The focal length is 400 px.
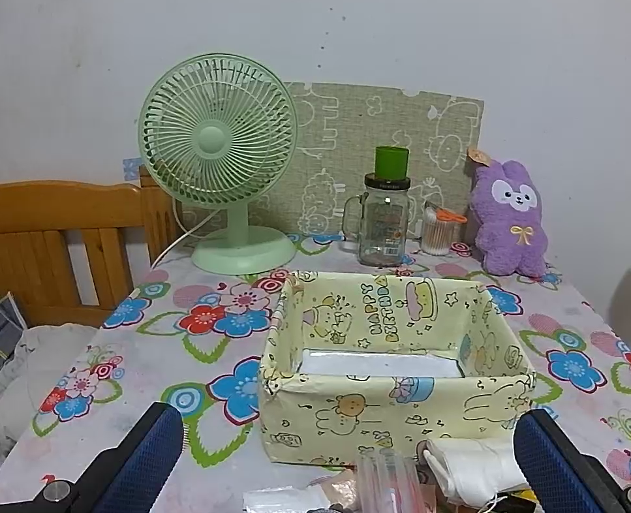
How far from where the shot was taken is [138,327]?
0.465 meters

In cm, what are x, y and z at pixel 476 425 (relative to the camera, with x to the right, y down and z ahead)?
(11.9, 12.5, 26.3)

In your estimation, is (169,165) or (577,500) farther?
(169,165)

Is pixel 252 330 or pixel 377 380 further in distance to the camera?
pixel 252 330

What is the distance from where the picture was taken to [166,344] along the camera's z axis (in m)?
0.435

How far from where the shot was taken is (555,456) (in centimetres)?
7.2

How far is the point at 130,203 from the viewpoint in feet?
2.377

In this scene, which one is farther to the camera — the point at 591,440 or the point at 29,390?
the point at 29,390

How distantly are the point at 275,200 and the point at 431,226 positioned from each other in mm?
293

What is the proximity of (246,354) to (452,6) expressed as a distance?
665 mm

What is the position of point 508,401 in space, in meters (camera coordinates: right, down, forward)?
(0.137, 0.102, 0.250)

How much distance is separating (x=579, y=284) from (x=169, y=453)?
3.127 ft

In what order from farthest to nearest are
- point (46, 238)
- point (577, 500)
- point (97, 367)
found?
point (46, 238) → point (97, 367) → point (577, 500)

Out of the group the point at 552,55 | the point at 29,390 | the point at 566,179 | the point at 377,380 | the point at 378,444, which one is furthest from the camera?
the point at 566,179

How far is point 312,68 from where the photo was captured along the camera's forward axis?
658mm

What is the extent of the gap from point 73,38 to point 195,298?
2.023 ft

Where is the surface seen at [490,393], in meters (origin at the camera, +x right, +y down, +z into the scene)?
(0.120, 0.094, 0.247)

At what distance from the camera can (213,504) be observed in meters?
0.251

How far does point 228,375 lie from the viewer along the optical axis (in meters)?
0.392

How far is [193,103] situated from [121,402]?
360mm

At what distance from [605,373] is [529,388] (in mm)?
246

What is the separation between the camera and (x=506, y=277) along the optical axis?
0.616m

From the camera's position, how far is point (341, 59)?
649 millimetres
